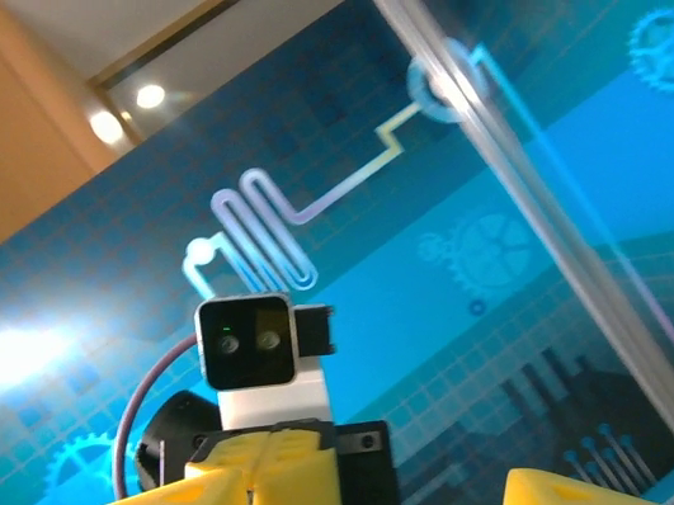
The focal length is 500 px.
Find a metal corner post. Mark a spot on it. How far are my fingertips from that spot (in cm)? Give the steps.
Where the fingertips would meet: at (374, 494), depth ≈ 9.3 cm
Metal corner post: at (418, 28), depth ≈ 76.0 cm
Forward = object depth - fingertip depth = 76.0 - 9.3 = 66.7 cm
Right of the fingertips ≈ 7.7 cm
Down from the fingertips ≈ -46.8 cm
Straight-line distance = √(forward² + right² + down²) = √(66.7² + 7.7² + (-46.8)²) = 81.8 cm
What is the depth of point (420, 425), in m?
0.80
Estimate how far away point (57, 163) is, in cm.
157.2
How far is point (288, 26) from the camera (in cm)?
252.1
